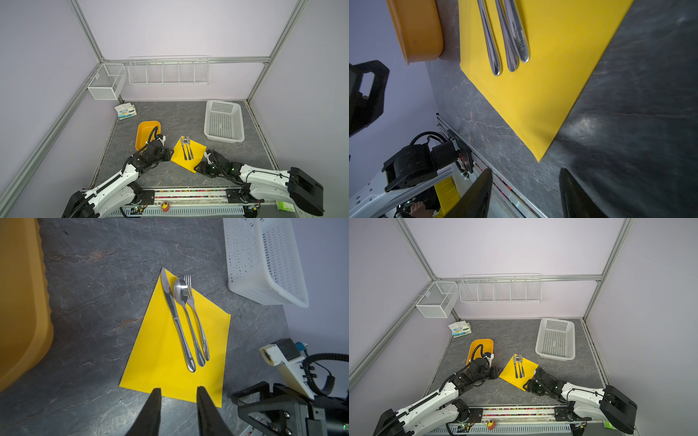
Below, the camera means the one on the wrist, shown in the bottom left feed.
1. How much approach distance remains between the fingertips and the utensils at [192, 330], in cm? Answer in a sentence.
The forward offset of the utensils at [192, 330] from the gripper's fingertips along the gripper's pointing direction is 14.9cm.
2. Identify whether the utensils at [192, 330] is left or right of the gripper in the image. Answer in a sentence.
Compared with the jaws, the utensils at [192, 330] are off to the right.
